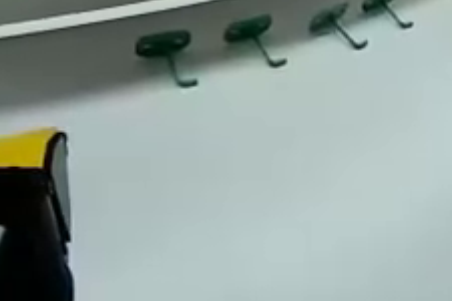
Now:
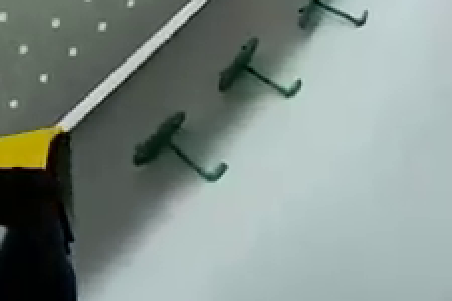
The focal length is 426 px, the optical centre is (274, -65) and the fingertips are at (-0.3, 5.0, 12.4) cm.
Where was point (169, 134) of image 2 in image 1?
[171, 46]
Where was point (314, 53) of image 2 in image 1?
[308, 50]
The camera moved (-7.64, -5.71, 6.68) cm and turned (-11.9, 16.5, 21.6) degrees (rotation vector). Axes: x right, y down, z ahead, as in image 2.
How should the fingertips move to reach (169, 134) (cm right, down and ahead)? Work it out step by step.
In image 1: (171, 46)
Lens distortion: too large to triangulate
Depth by eye ≈ 23.4 cm
Right of the camera ≈ -6.5 cm
Down from the camera ≈ 12.2 cm
Offset = (right, down, depth) - fingertips = (-6.5, 12.2, 23.4) - (-0.3, 5.0, 12.4) = (-6.2, 7.2, 11.0) cm
Between the fingers? no
